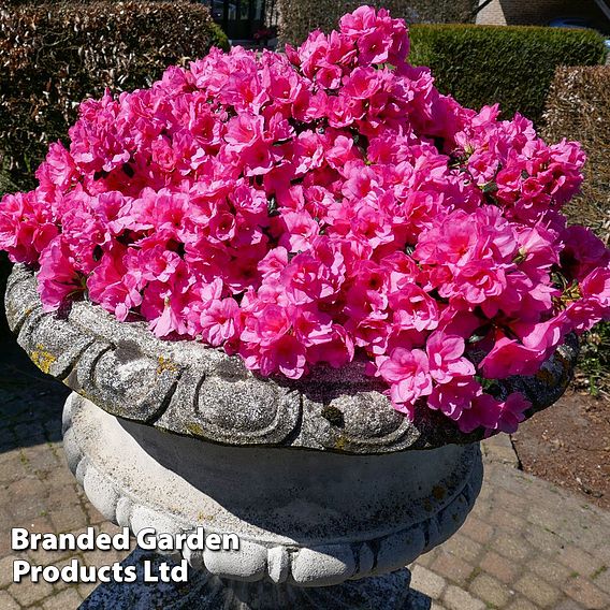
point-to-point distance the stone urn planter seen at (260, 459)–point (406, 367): 210 millimeters
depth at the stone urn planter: 1102 millimeters
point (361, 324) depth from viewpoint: 1028 millimeters
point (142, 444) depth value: 1148 millimeters
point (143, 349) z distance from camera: 1063 millimeters
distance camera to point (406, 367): 1013 millimeters
